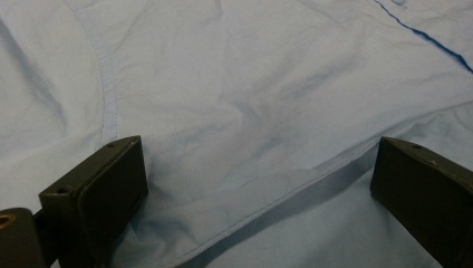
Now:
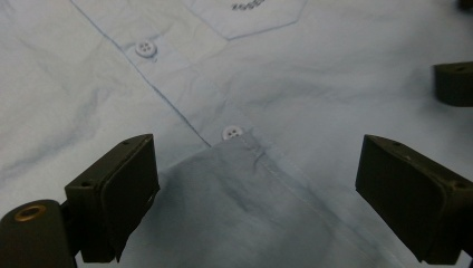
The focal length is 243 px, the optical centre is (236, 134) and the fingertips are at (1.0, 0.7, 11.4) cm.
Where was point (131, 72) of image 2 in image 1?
[385, 15]
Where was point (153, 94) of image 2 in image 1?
[413, 36]
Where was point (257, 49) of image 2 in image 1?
out of view
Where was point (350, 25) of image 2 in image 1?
out of view
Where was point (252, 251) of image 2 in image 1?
out of view
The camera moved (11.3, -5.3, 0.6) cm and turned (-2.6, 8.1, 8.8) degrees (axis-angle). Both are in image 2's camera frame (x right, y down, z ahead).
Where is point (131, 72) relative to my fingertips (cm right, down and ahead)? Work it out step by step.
In image 1: (385, 15)
Lens distortion: small
Corrected for the turn = (385, 15) rotated by (2.6, -8.1, -8.8) degrees = (325, -8)
Disparity in x = 325 - 131 = 194 px
Pixels from centre = 325 - 236 = 89 px
Depth = (focal length * move right - pixels from centre * move ahead) / disparity = (243 * 11.3 - 89 * 0.6) / 194 = (2745.9 - 53.4) / 194 = 2692.5 / 194 = 13.9 cm
Right of the camera = (x - centre x) * depth / focal length = (131 - 236) * 13.9 / 243 = -6.0 cm
Down from the camera = (y - centre y) * depth / focal length = (72 - 134) * 13.9 / 243 = -3.5 cm
From the fingertips = (right, down, depth) - fingertips = (-6.0, -3.5, 13.9) - (1.0, 0.7, 11.4) = (-7.0, -4.2, 2.5) cm
Is that point where the fingertips would close? no
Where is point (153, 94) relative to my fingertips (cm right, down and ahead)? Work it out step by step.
In image 1: (413, 36)
Lens distortion: small
Corrected for the turn = (413, 36) rotated by (2.6, -8.1, -8.8) degrees = (352, 10)
Disparity in x = 352 - 153 = 199 px
Pixels from centre = 352 - 236 = 116 px
Depth = (focal length * move right - pixels from centre * move ahead) / disparity = (243 * 11.3 - 116 * 0.6) / 199 = (2745.9 - 69.6) / 199 = 2676.3 / 199 = 13.4 cm
Right of the camera = (x - centre x) * depth / focal length = (153 - 236) * 13.4 / 243 = -4.6 cm
Down from the camera = (y - centre y) * depth / focal length = (94 - 134) * 13.4 / 243 = -2.2 cm
From the fingertips = (right, down, depth) - fingertips = (-4.6, -2.2, 13.4) - (1.0, 0.7, 11.4) = (-5.6, -2.9, 2.0) cm
Is that point where the fingertips would close? no
